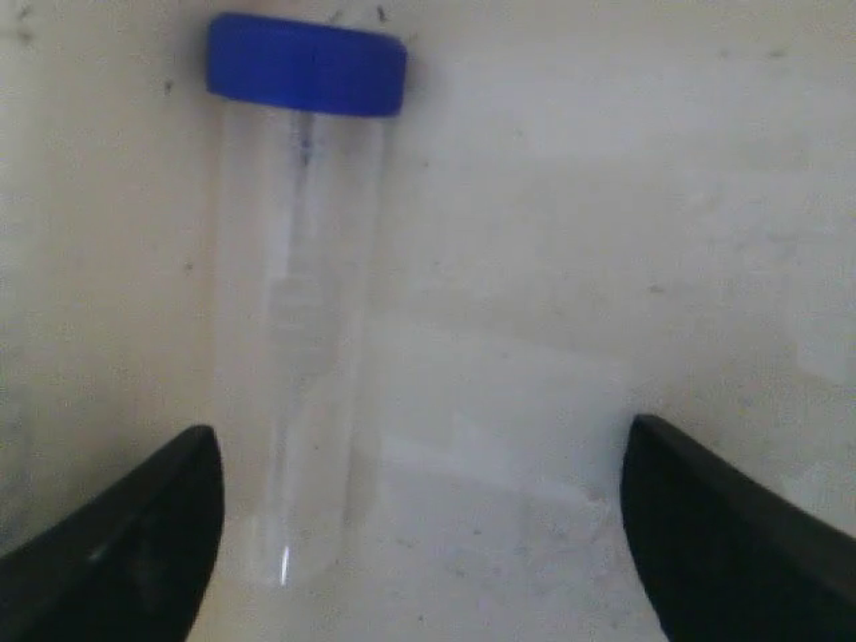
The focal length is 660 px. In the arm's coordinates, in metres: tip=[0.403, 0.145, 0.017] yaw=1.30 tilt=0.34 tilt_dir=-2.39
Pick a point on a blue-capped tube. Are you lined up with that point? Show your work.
Blue-capped tube: at (289, 347)
Spot straight below the gripper: (452, 422)
Gap right in the image ≈ -0.035 m
Gap up in the image ≈ 0.015 m
Image right, in the arm's axes = (cos(yaw), sin(yaw)) = (cos(1.30), sin(1.30)) = (0.267, 0.964)
Image up, in the arm's axes = (-sin(yaw), cos(yaw)) = (-0.964, 0.267)
Move = gap right * image right + gap up * image up = -0.035 * (0.267, 0.964) + 0.015 * (-0.964, 0.267) = (-0.024, -0.030) m
Goal = tip + move = (0.403, 0.145) + (-0.024, -0.030) = (0.379, 0.115) m
Distance to move = sqrt((-0.024)^2 + (-0.030)^2) = 0.038 m
Lined up (within 0.02 m)? 0.038 >= 0.02, so no
